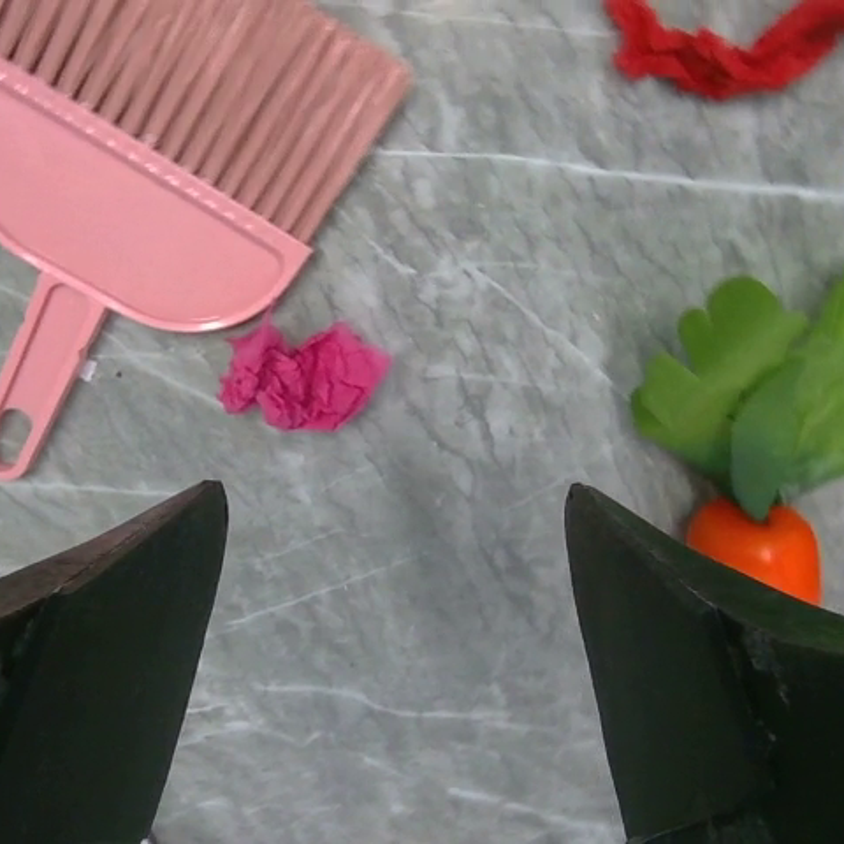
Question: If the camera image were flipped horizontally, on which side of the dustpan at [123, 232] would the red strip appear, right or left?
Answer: Left.

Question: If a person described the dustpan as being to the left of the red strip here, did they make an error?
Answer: No.

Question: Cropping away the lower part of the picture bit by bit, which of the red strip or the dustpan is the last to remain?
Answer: The red strip.

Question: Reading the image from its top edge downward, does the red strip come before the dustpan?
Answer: Yes.

